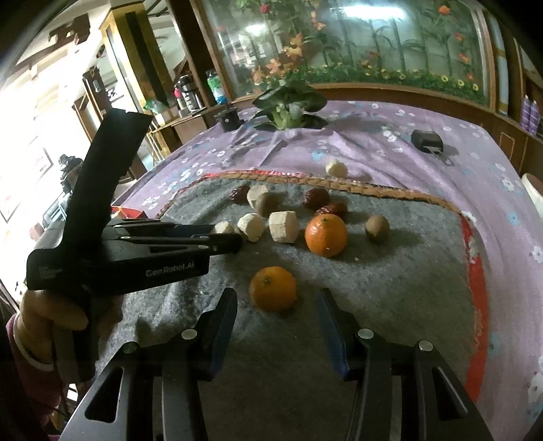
1. Distance of the point at 182,276 from the lens?
4.6 inches.
2. What distance separates the point at 327,378 from the point at 116,306?
6.1 inches.
3. What's the depth of the point at 141,165 in this frame?
124.0 inches.
4. Depth-wise, the point at 323,68 or the point at 116,306: which comes first?
The point at 116,306.
5. From this vantage point, how far off is the point at 327,378?
4.2 inches.
